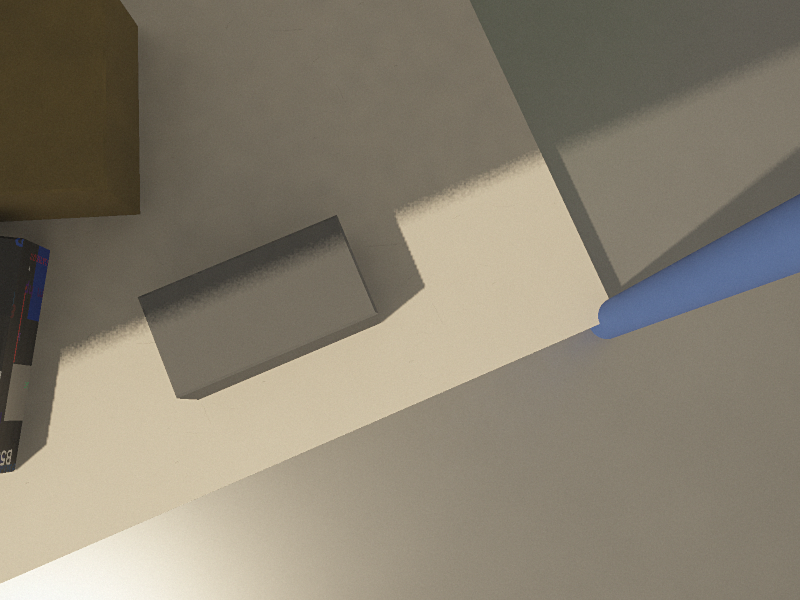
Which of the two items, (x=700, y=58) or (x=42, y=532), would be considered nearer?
(x=42, y=532)

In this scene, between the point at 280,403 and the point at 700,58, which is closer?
the point at 280,403

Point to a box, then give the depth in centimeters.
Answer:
[259,310], 26.2 centimeters

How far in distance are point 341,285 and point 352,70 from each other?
87 millimetres

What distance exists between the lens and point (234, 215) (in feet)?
0.971

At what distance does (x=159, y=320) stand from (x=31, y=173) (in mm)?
60

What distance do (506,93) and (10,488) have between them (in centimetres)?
21.7

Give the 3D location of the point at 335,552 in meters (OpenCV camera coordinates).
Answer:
(-0.022, 0.088, 0.296)

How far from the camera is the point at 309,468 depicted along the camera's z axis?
299 mm

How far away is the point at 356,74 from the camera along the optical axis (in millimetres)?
302

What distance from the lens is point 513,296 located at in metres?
0.292

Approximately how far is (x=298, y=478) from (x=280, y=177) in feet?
0.347

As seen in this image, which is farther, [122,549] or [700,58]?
[700,58]

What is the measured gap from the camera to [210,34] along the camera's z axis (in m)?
0.305

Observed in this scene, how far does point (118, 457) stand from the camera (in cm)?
28.5

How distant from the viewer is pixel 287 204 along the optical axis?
296mm

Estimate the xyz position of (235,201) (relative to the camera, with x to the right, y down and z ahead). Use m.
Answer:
(-0.057, -0.034, 0.297)

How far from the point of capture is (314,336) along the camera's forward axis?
260 millimetres
